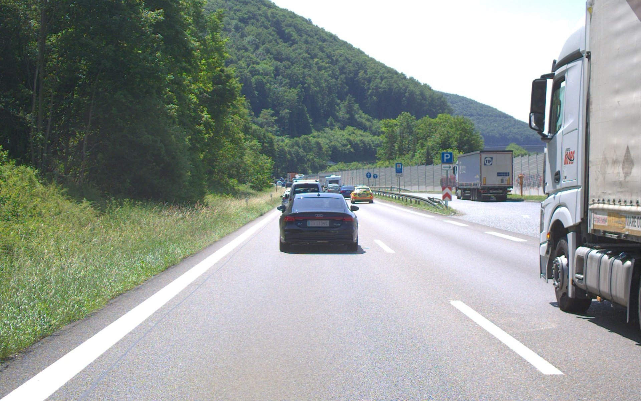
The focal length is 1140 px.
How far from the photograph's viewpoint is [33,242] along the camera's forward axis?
2194 centimetres

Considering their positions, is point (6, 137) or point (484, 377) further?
point (6, 137)

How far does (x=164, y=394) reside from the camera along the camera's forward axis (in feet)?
27.6

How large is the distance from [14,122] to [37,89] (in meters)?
7.30

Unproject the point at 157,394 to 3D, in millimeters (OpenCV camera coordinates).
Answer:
(-1196, 1457, 8483)

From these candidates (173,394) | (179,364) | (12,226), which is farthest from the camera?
(12,226)

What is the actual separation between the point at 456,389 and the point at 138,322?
5188 mm

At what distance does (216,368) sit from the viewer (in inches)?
385

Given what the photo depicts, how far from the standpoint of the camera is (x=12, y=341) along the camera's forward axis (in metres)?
9.94

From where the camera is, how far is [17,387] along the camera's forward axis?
8716 millimetres

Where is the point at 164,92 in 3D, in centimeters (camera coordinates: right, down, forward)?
(-652, -438, 4858)

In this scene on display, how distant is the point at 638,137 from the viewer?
11.2 m

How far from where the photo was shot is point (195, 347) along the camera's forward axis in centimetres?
1100

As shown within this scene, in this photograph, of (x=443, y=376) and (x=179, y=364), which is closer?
(x=443, y=376)

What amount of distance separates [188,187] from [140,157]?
7236 mm

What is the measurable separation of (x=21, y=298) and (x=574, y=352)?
583 cm

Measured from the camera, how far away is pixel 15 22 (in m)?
52.9

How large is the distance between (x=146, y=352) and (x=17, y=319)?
1.23 metres

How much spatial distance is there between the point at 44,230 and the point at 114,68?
22252 mm

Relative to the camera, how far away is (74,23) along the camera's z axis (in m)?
46.3

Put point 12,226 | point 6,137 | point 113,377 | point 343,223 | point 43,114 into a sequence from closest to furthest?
point 113,377 < point 12,226 < point 343,223 < point 43,114 < point 6,137

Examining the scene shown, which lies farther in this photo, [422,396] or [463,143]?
[463,143]

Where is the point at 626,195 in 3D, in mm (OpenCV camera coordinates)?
(3128, -9, 11622)
